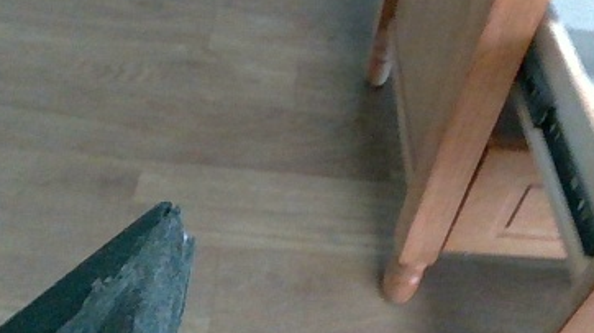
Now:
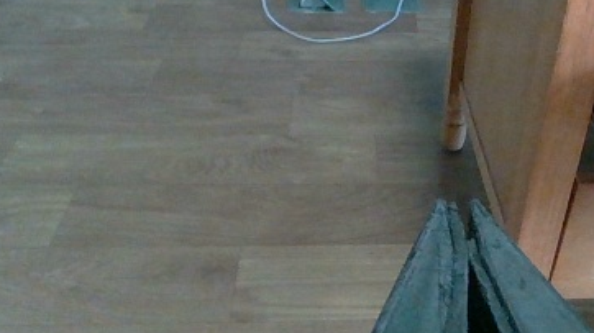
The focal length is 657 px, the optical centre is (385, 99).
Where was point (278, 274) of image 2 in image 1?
[178, 193]
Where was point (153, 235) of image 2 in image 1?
[49, 138]
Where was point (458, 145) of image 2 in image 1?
[380, 81]
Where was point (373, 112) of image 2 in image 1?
[298, 34]
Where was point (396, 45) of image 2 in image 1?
out of view
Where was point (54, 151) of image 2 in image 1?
out of view
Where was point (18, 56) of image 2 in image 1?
out of view
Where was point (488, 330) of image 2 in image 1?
on the gripper
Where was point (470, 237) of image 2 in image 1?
on the gripper
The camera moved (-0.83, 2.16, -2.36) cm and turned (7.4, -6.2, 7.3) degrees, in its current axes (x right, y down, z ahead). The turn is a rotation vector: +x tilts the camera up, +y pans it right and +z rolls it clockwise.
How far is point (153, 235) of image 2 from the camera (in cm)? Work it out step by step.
Same point in image 1: (49, 138)
Lens distortion: small
Corrected for the turn = (49, 138) rotated by (-7.4, 6.2, -7.3) degrees = (141, 257)
Disparity in y = 257 − 235 = 22 px
Pixels from centre = 257 − 99 = 158 px
Depth = (focal length × move down − pixels from centre × move ahead) ÷ disparity = (657 × 2.16 − 158 × (-2.36)) ÷ 22 = (1419.12 − (-372.88)) ÷ 22 = 1792 ÷ 22 = 81.5 cm
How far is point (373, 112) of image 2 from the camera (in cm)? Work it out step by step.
Same point in image 1: (298, 34)
Lens distortion: small
Corrected for the turn = (298, 34) rotated by (-7.4, 6.2, -7.3) degrees = (368, 126)
Disparity in y = 126 − 112 = 14 px
Pixels from centre = 126 − 99 = 27 px
Depth = (focal length × move down − pixels from centre × move ahead) ÷ disparity = (657 × 2.16 − 27 × (-2.36)) ÷ 14 = (1419.12 − (-63.72)) ÷ 14 = 1482.84 ÷ 14 = 105.9 cm
